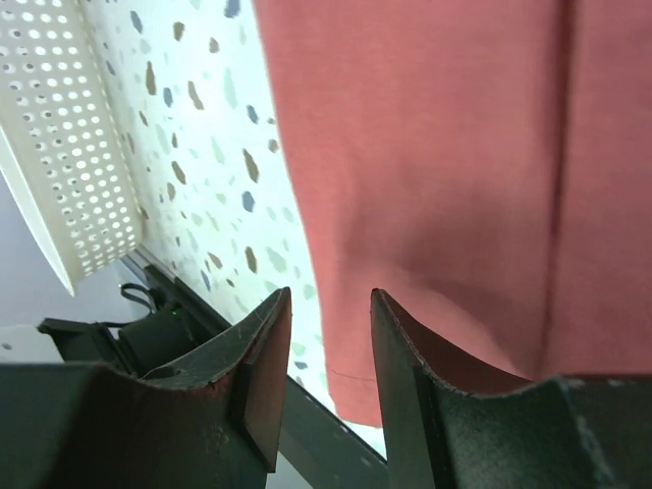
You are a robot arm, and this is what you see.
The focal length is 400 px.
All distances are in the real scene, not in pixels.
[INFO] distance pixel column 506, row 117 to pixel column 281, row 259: 16.2 cm
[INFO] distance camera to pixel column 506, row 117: 10.5 cm
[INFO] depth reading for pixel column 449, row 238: 13.4 cm
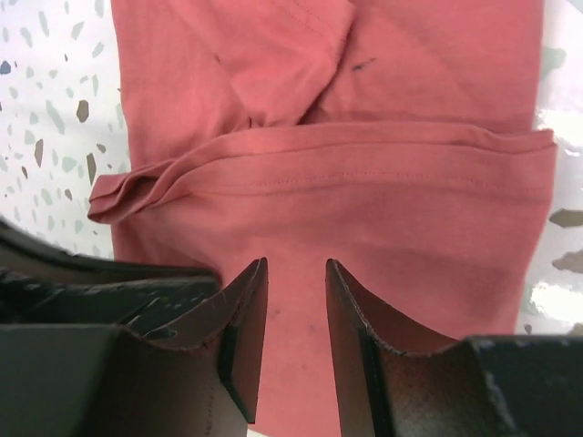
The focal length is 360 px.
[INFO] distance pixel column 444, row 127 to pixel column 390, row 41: 4.7 cm
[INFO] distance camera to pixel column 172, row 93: 22.4 cm
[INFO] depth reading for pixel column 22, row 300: 15.1 cm
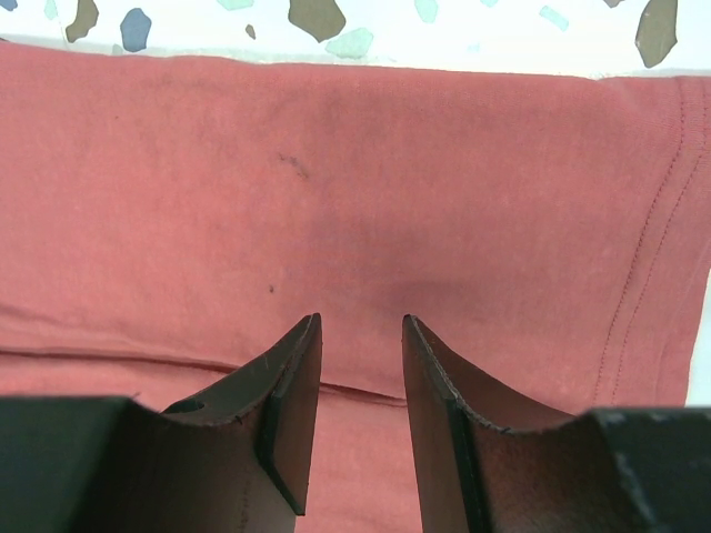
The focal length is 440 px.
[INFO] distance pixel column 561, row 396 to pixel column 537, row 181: 9.4 cm
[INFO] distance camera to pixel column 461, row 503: 6.4 cm
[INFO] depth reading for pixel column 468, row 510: 6.5 cm
